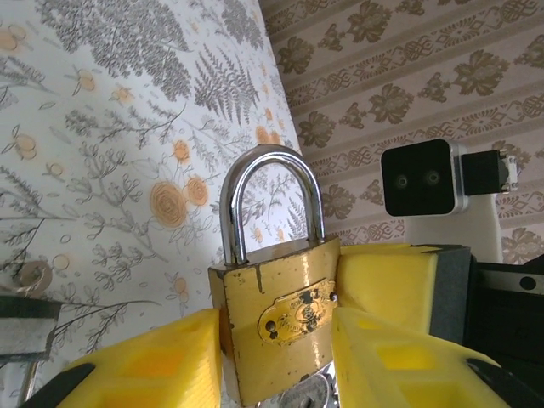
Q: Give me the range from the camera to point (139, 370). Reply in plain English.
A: Estimated at 7 centimeters.
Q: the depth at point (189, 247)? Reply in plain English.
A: 28 centimeters or so.
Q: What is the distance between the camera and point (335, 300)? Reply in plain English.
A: I'd estimate 11 centimeters.
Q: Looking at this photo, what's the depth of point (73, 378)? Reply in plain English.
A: Somewhere near 6 centimeters.
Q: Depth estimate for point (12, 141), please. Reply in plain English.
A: About 18 centimeters.
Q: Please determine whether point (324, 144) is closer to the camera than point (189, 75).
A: nope
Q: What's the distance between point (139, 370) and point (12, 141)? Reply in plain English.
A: roughly 17 centimeters
